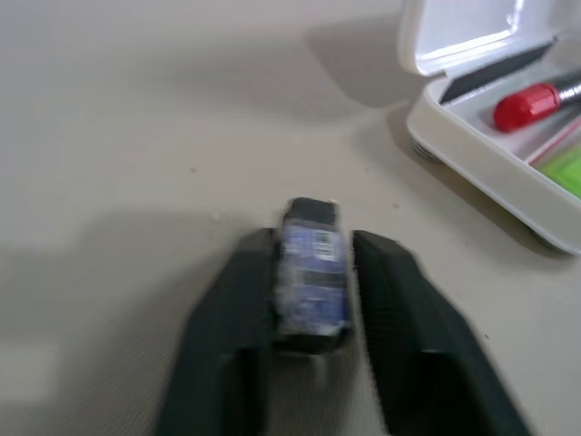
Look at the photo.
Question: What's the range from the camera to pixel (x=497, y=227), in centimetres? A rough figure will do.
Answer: 14 centimetres

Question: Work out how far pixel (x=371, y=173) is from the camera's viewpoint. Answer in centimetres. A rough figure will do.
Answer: 14 centimetres

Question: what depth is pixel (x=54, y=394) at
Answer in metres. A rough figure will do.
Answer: 0.08 metres

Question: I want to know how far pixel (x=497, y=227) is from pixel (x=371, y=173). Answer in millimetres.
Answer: 52 millimetres

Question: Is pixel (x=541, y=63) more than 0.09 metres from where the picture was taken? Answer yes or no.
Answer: yes

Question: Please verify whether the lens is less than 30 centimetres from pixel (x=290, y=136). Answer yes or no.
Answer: yes

